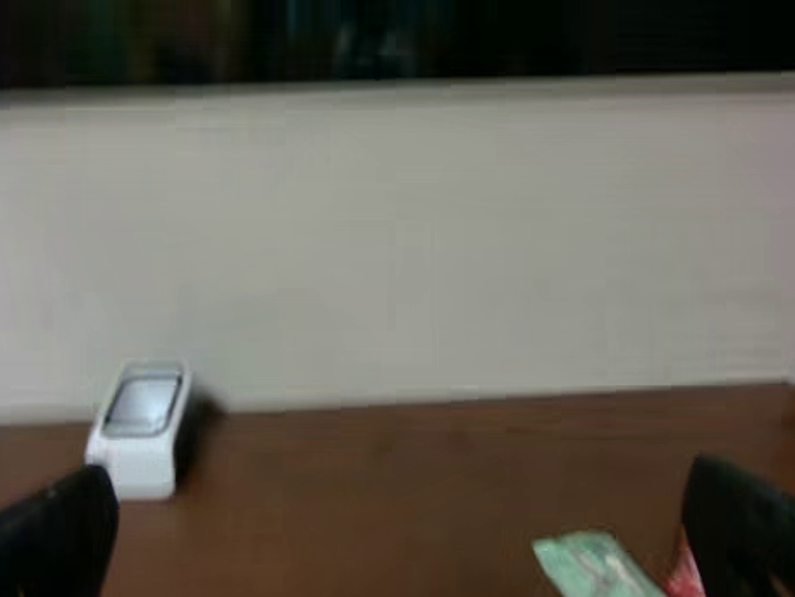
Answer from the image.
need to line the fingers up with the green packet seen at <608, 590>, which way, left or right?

right

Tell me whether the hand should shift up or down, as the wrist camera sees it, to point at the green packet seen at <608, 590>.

down

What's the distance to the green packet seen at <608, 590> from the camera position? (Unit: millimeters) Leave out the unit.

416

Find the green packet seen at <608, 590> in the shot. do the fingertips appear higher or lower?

higher

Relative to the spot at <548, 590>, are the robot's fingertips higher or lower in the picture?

higher

